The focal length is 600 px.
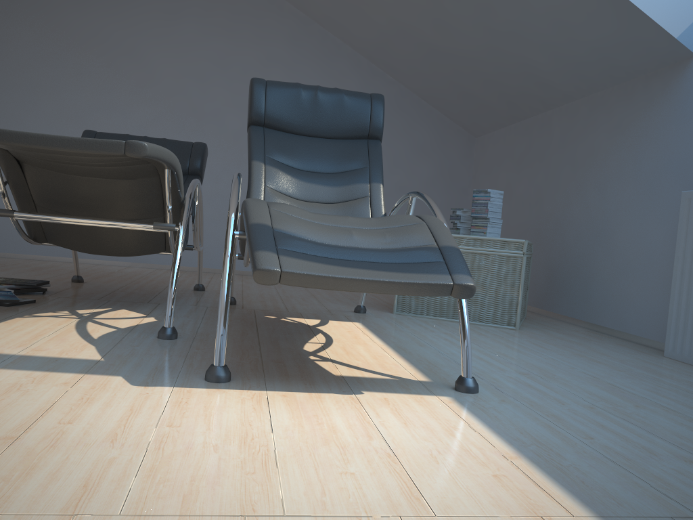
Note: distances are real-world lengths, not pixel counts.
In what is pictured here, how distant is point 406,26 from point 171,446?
407 cm

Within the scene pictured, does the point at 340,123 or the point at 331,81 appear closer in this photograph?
the point at 340,123

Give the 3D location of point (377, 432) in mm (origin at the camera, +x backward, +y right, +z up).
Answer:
(-1391, 73, -401)

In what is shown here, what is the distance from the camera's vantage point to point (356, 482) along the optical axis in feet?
3.61

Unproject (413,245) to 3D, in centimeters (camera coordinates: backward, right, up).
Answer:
(-189, 21, 5)

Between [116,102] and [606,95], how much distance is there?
3968 mm

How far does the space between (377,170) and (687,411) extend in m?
1.77

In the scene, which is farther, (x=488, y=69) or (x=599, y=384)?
(x=488, y=69)

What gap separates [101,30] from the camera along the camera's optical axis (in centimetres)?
522

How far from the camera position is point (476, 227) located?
366 centimetres

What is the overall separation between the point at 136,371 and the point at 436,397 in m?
0.88

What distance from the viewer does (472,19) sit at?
3930 millimetres

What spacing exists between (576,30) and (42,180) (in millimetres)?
2883

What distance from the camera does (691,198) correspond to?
110 inches

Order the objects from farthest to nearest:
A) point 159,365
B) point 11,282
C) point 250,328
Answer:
point 11,282 → point 250,328 → point 159,365

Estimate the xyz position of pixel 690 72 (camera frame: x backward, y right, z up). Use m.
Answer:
(-3.05, 1.75, 0.95)

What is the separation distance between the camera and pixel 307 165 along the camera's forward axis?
121 inches

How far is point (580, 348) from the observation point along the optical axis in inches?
115

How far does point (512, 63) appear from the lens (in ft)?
13.6

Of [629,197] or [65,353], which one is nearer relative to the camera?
[65,353]

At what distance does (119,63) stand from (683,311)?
475 centimetres

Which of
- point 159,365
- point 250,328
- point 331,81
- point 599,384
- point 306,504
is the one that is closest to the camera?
point 306,504

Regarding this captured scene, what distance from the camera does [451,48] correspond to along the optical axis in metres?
4.46
